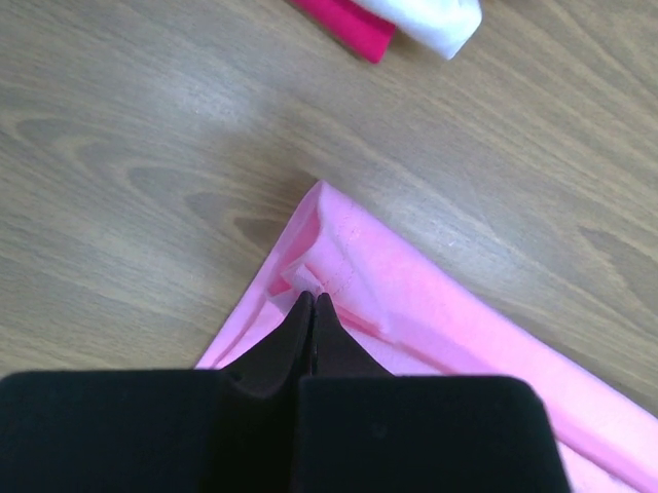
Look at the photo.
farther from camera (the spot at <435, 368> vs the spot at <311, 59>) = the spot at <435, 368>
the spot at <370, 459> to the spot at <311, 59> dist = 177 mm
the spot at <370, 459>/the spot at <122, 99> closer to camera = the spot at <370, 459>
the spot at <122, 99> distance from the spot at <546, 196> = 208 mm
